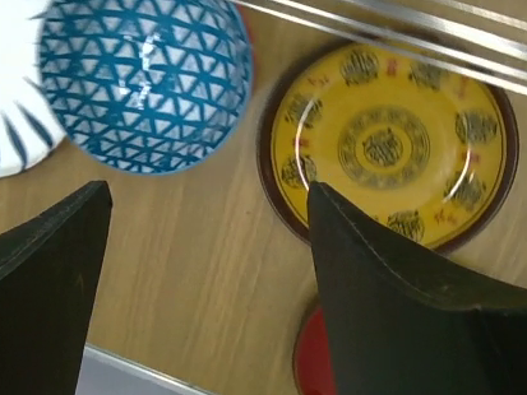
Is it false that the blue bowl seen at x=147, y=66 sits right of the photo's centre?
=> yes
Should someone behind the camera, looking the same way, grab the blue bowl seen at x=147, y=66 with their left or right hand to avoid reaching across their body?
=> left
